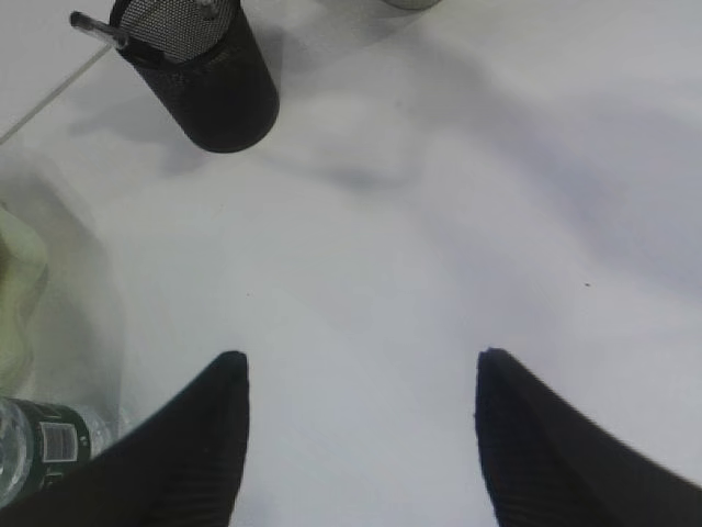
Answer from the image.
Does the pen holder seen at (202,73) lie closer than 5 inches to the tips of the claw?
nope
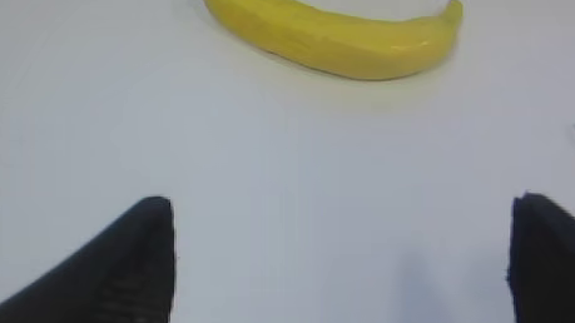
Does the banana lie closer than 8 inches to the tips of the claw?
nope
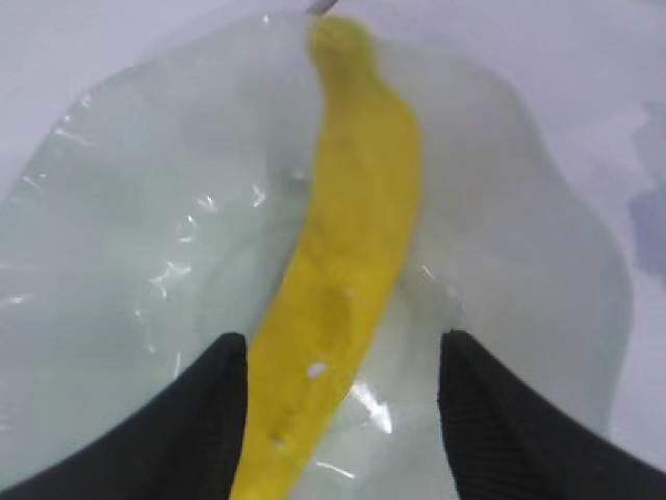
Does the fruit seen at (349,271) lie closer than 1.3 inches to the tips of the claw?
nope
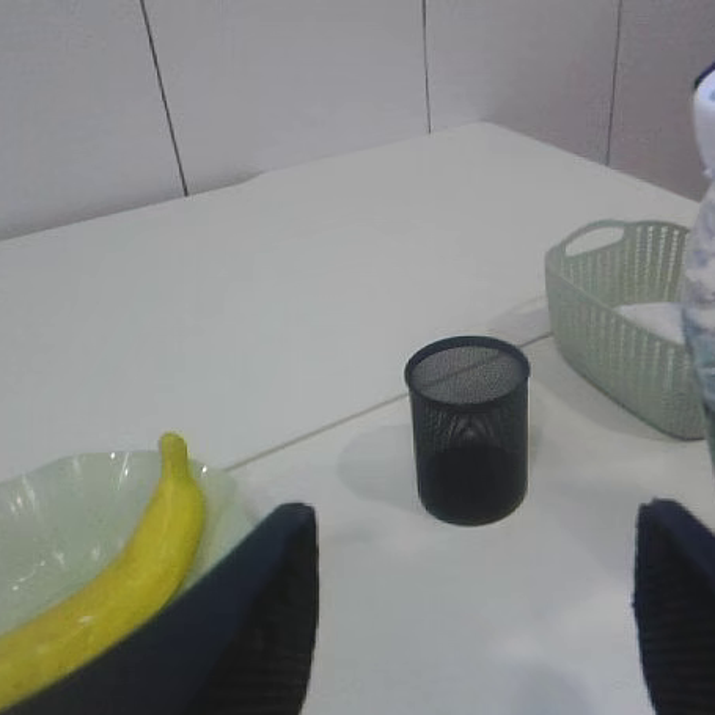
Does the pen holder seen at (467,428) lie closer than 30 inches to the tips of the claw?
yep
